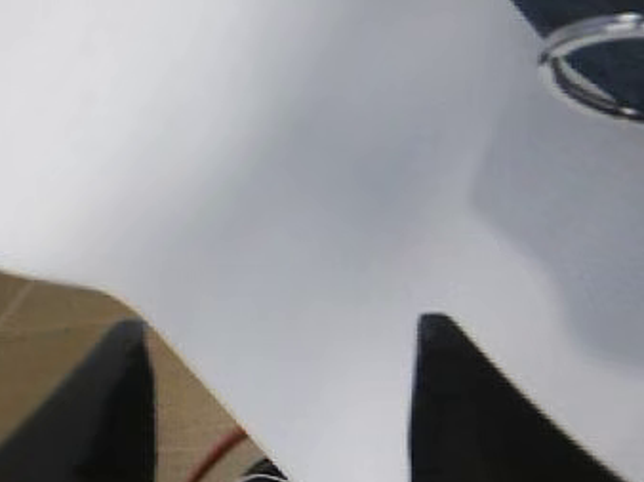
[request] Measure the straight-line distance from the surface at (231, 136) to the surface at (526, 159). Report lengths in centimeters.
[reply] 7.3 centimeters
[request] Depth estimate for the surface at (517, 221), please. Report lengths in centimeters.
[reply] 19.6 centimeters
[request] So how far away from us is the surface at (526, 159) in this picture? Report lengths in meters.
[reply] 0.198 meters
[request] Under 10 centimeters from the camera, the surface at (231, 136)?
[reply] no
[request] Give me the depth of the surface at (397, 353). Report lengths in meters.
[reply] 0.199 meters
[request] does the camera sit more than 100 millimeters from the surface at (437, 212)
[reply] yes
